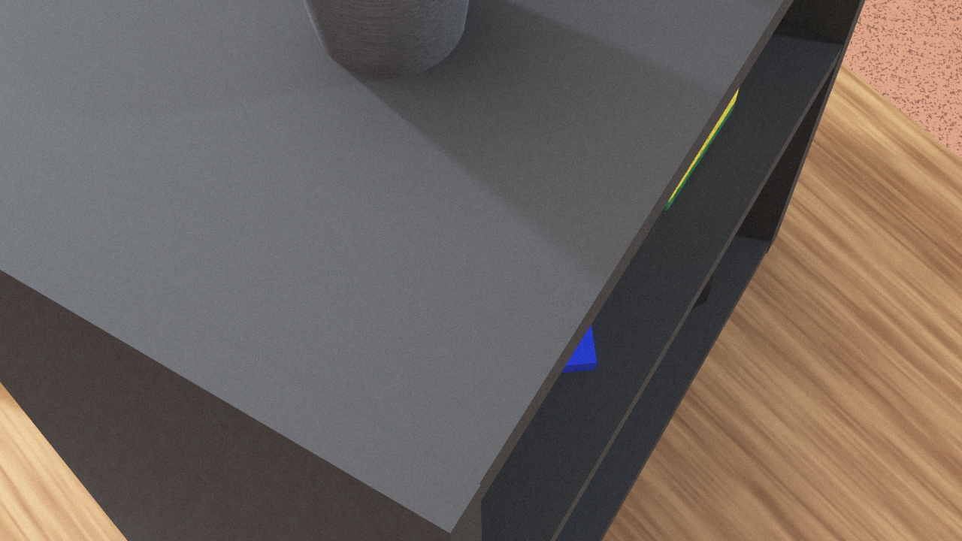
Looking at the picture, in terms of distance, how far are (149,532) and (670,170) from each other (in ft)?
1.152

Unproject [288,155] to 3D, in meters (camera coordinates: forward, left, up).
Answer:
(0.380, 0.055, 0.033)

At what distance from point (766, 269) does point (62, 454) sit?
431mm

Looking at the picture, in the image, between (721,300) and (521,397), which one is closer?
(521,397)

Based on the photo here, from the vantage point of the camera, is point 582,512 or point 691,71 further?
point 582,512

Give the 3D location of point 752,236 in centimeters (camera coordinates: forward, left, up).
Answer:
(80.0, -16.3, 2.1)

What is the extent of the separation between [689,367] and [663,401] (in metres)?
0.026

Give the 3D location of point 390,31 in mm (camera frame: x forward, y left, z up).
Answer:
(369, 25, 66)

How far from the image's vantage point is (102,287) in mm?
360

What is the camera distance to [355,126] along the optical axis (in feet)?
1.263

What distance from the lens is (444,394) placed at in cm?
34.5

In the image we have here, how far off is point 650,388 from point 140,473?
0.337m

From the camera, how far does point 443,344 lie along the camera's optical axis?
351 mm

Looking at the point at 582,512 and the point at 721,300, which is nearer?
the point at 582,512

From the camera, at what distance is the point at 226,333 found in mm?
353

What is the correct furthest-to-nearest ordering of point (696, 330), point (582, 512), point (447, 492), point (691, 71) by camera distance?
point (696, 330) → point (582, 512) → point (691, 71) → point (447, 492)

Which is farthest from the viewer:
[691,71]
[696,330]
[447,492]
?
[696,330]

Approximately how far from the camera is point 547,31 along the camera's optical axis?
0.401m

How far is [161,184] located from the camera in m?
0.376

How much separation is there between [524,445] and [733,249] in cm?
30.2

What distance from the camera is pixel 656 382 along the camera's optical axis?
0.755 meters

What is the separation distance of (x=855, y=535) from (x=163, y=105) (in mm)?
489

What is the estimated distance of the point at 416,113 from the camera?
0.387 m
